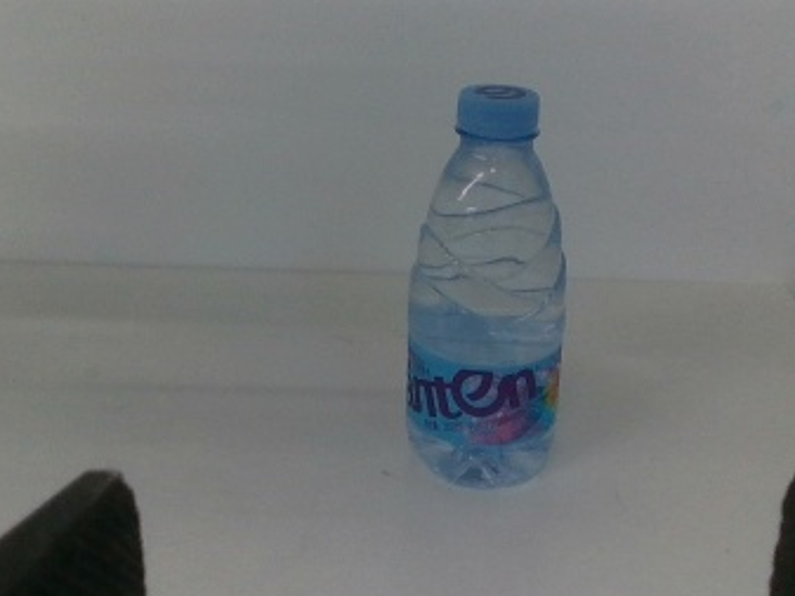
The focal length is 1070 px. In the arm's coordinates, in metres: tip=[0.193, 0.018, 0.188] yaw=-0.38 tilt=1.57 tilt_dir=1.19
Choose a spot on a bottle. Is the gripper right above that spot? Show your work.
Bottle: pixel (489, 267)
Spot straight below the gripper: below the picture
Offset right in the picture ≈ 0.028 m
Offset up in the picture ≈ 0.300 m
Picture right, in the arm's axes = (cos(yaw), sin(yaw)) = (cos(-0.38), sin(-0.38)) = (0.929, -0.371)
Picture up, in the arm's axes = (-sin(yaw), cos(yaw)) = (0.371, 0.929)
Move = offset right * picture right + offset up * picture up = 0.028 * (0.929, -0.371) + 0.300 * (0.371, 0.929) = (0.137, 0.268) m
Goal = tip + move = (0.193, 0.018) + (0.137, 0.268) = (0.330, 0.286) m
Distance to move = sqrt(0.137^2 + 0.268^2) = 0.301 m
Lined up (within 0.02 m)? 0.301 >= 0.02, so no
